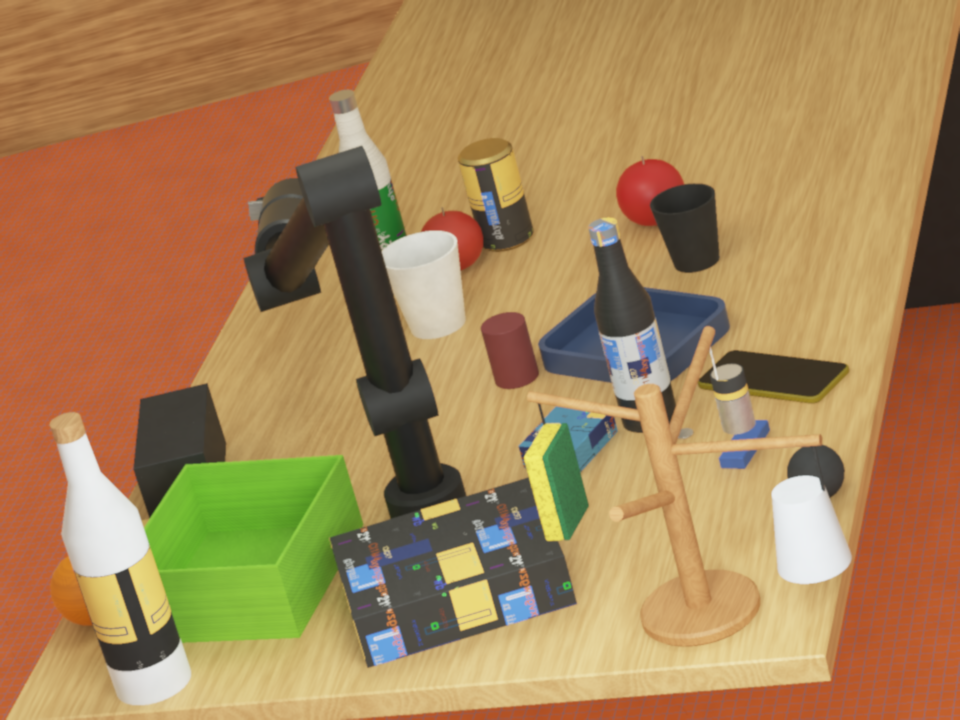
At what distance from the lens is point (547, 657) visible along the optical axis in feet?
10.213

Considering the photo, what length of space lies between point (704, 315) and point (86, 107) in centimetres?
287.4

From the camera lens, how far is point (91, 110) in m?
6.302

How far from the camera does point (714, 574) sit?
3145mm

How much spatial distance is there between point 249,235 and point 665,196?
205.5 centimetres

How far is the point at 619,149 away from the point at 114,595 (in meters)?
1.185

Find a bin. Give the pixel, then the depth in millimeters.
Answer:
(250, 533), 3455 millimeters

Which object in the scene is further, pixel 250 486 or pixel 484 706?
pixel 250 486

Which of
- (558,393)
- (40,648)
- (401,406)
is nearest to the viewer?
(401,406)

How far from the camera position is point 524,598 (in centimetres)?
317.0

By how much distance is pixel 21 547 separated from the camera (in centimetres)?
492.2

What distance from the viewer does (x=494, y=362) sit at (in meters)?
3.598

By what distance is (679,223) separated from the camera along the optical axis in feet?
12.178

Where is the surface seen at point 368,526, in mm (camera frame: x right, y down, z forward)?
(-111, 166, 3297)

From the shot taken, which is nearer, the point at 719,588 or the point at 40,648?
the point at 719,588

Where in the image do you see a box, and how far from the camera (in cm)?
(175, 439), 351.8 cm

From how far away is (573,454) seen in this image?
120.80 inches

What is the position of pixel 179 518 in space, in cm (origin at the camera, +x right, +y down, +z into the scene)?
(-31.1, 16.4, 341.7)

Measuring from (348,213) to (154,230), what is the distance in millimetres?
2668
